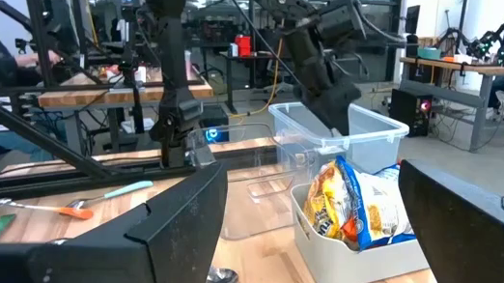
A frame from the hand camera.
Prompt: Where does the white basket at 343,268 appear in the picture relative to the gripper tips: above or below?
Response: In the picture, the white basket at 343,268 is below the gripper tips.

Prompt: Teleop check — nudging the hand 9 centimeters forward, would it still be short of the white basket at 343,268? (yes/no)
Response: Yes

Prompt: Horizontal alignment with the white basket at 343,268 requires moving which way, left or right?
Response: In the photo, the white basket at 343,268 is found to the right of the gripper.

